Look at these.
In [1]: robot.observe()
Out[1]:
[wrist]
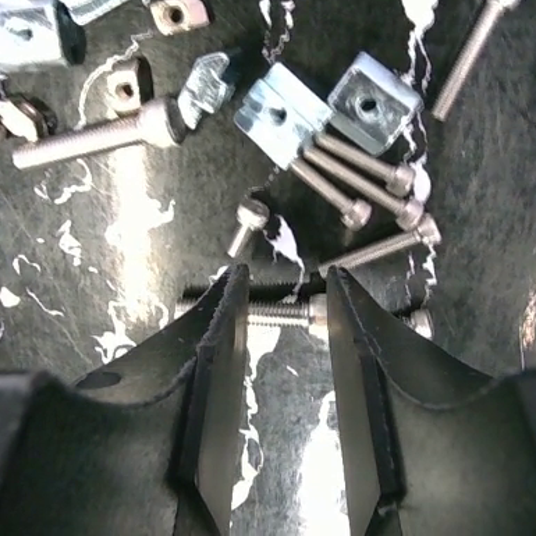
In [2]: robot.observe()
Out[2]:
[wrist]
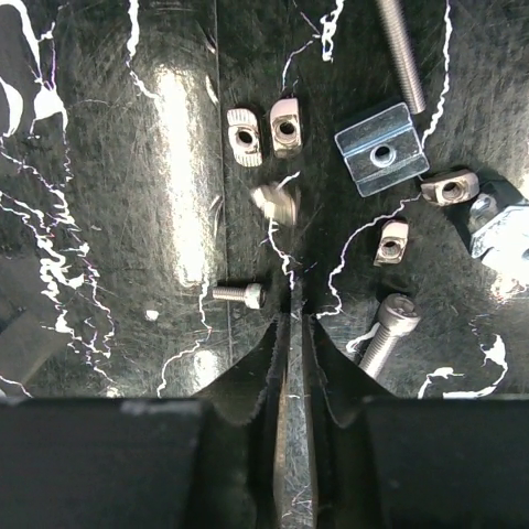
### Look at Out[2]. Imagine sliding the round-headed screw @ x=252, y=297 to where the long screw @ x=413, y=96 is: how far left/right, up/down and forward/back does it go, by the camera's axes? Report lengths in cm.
right: 4.4cm / up: 5.3cm / back: 3.2cm

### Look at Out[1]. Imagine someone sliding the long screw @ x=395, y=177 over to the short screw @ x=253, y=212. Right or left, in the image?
left

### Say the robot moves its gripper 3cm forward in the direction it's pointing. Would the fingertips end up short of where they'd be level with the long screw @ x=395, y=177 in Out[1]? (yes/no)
no

